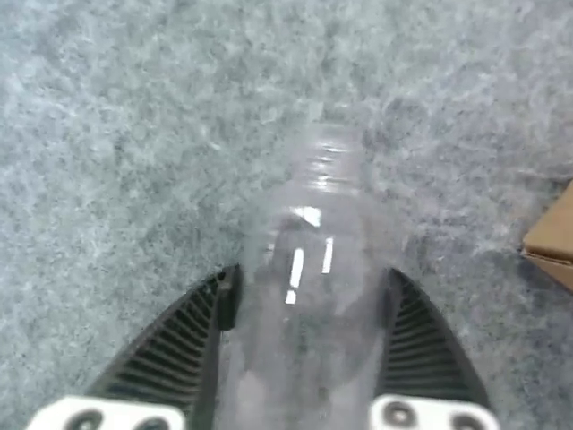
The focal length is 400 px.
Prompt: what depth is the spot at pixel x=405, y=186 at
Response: Looking through the camera, the spot at pixel x=405, y=186 is about 15.0 cm away.

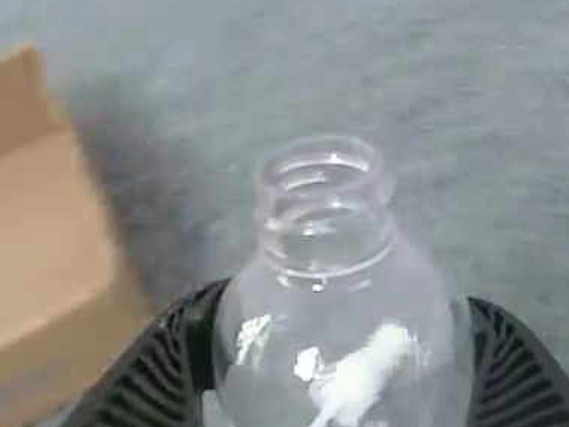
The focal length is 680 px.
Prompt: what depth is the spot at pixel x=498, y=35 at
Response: Looking through the camera, the spot at pixel x=498, y=35 is about 36.5 cm away.

